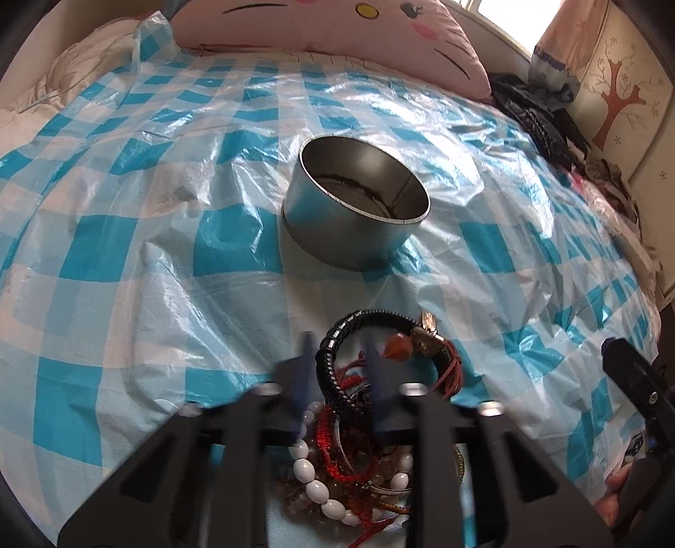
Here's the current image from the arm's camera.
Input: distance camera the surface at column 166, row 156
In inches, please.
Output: 7.1
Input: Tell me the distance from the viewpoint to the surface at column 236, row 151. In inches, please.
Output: 7.9
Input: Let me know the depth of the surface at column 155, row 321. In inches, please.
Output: 4.4
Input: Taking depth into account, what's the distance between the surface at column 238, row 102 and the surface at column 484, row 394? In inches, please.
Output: 17.4
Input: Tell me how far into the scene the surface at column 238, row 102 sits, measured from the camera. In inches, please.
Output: 12.0
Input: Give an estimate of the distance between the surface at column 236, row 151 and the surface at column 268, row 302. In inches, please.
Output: 5.9
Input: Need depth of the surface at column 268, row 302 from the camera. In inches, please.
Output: 5.4
